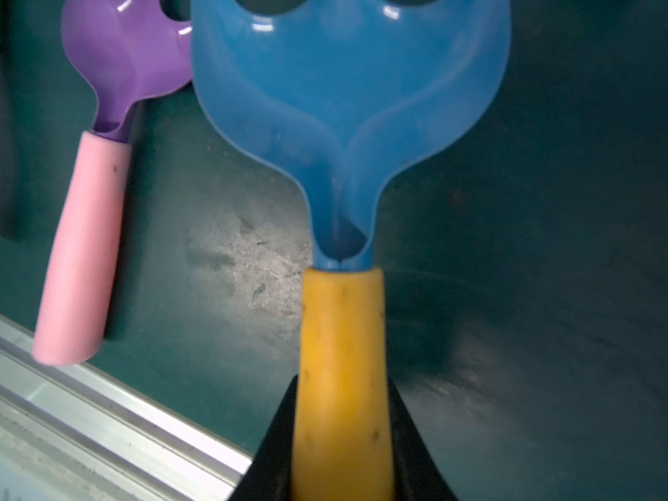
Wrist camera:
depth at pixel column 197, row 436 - 14.8 centimeters
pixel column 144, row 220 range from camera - 13.5 centimeters
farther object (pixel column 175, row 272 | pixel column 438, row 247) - pixel column 175, row 272
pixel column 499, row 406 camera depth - 12.0 centimeters
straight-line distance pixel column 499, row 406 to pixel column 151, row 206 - 17.7 centimeters
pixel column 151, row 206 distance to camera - 13.3 centimeters
